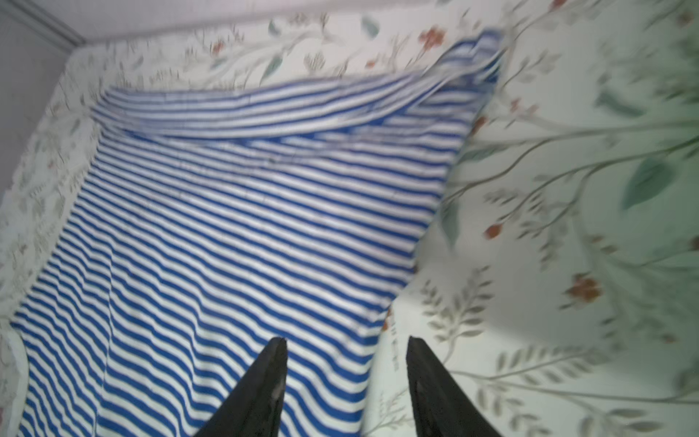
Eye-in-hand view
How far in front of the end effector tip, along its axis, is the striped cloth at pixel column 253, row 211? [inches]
4.9 inches
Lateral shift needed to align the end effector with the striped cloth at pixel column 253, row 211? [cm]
left by 7.7 centimetres
